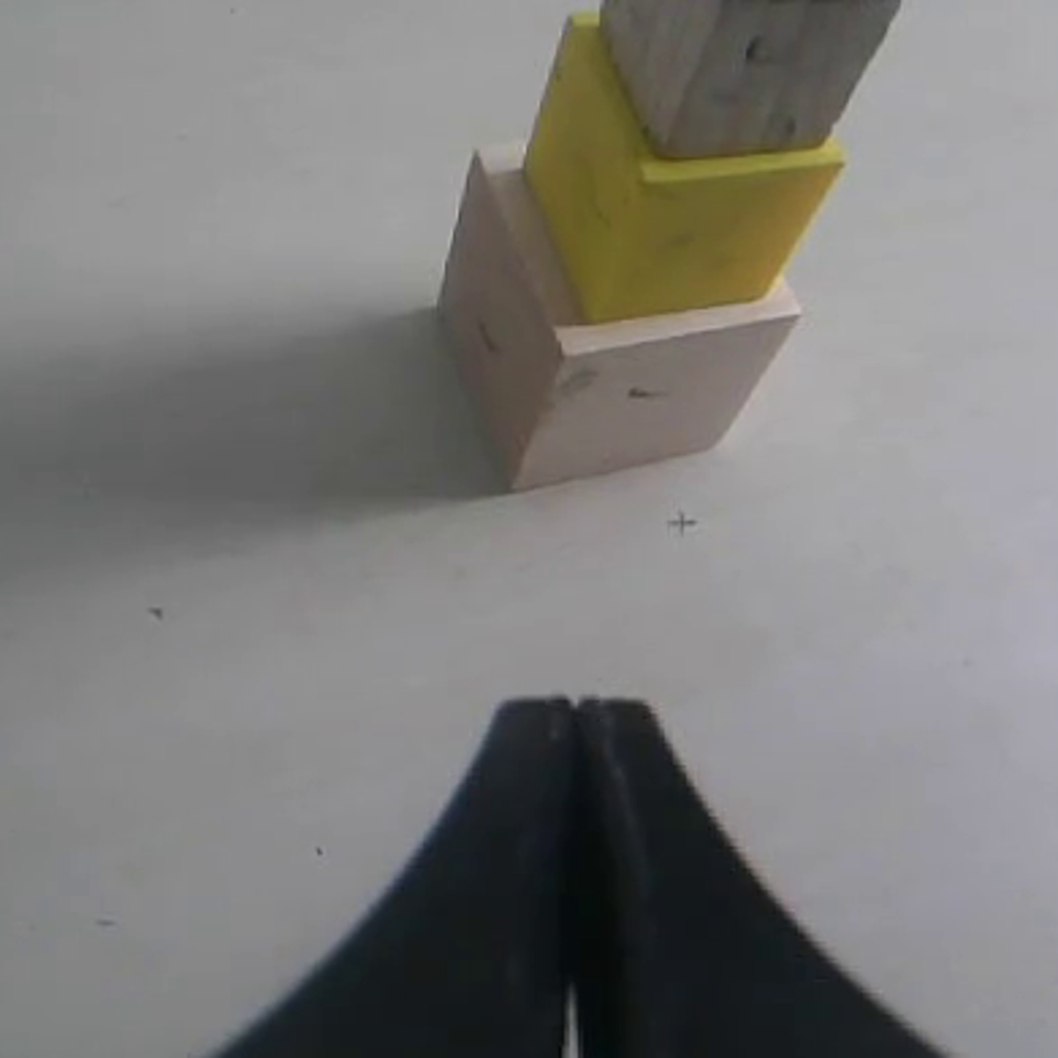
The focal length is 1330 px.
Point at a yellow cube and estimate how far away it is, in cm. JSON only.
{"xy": [660, 234], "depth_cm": 35.2}
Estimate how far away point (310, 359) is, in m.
0.446
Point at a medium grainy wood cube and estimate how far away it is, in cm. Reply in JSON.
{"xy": [736, 63], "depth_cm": 31.5}
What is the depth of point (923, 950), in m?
0.385
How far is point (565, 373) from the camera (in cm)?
38.0
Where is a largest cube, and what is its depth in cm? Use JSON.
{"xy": [581, 397], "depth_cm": 39.5}
